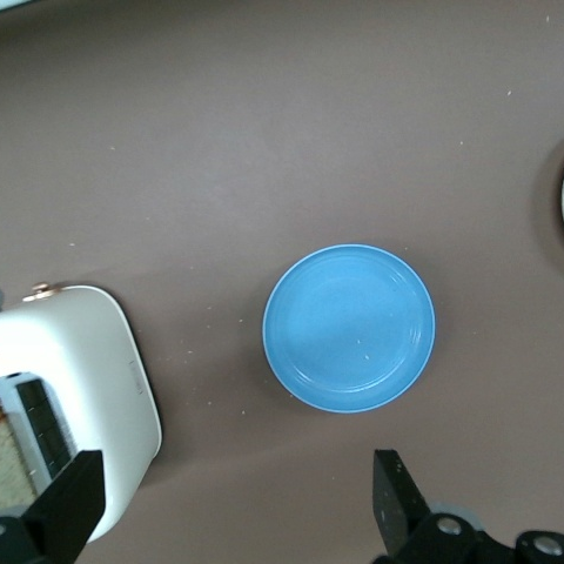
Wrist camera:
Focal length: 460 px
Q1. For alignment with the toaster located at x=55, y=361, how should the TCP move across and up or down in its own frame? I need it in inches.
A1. It's 6.8 in left and 0.8 in down in the gripper's frame.

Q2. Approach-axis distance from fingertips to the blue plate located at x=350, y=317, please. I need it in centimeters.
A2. Roughly 37.4 cm.

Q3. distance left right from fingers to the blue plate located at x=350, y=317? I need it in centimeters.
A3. Just about 10.5 cm right.

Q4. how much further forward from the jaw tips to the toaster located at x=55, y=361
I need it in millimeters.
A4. 219 mm from the fingertips.

